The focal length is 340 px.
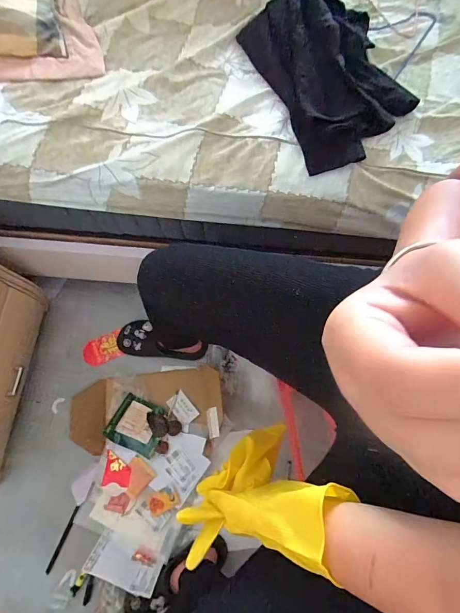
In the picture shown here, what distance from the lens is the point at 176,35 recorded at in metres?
0.75

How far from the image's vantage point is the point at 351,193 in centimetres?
62.4

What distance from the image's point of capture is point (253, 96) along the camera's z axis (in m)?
0.67

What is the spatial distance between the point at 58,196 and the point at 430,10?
0.92 metres

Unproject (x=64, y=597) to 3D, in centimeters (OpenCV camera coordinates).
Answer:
(-37.4, 66.5, 80.4)

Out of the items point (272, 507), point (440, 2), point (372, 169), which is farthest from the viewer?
point (440, 2)

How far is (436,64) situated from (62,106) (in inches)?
30.05

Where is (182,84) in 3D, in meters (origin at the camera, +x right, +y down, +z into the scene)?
(-0.092, -0.440, 0.688)

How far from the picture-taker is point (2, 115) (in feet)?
2.19

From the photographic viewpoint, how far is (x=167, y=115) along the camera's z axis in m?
0.67

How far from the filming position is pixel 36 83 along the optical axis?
0.68 meters

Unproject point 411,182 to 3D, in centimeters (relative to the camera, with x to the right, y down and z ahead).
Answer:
(33.8, -22.9, 61.3)

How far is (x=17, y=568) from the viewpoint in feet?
2.70

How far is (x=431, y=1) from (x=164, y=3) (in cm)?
61.0

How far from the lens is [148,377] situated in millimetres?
980

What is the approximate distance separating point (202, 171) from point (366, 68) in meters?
0.39

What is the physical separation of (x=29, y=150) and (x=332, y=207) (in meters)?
0.57

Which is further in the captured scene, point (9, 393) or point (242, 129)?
point (9, 393)

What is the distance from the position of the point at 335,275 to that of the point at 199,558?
17.47 inches

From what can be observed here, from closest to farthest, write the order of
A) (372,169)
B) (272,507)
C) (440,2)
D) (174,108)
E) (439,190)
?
(439,190) < (272,507) < (372,169) < (174,108) < (440,2)

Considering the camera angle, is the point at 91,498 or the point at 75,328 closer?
the point at 91,498

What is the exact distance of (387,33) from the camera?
71.9 centimetres

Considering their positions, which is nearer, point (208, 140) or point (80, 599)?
point (208, 140)
